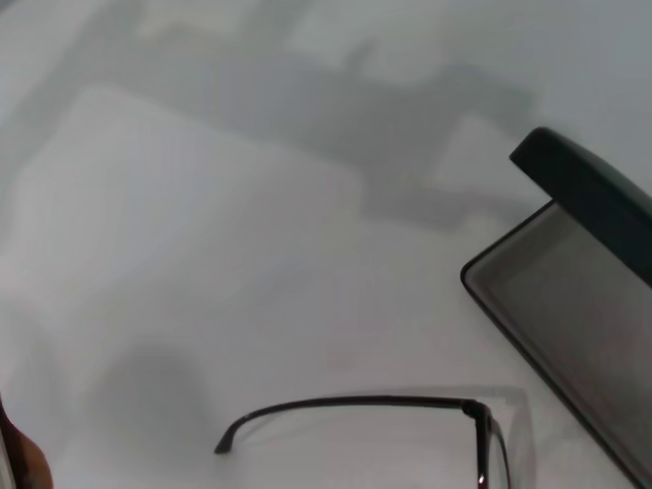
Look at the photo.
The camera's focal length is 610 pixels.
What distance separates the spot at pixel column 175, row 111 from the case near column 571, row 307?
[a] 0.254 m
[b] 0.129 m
[a]
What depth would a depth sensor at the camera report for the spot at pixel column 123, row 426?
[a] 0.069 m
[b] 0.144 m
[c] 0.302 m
[c]
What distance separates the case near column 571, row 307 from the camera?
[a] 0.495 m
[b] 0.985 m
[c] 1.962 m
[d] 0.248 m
[d]
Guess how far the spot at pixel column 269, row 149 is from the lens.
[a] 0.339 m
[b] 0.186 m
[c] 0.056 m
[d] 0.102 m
[a]
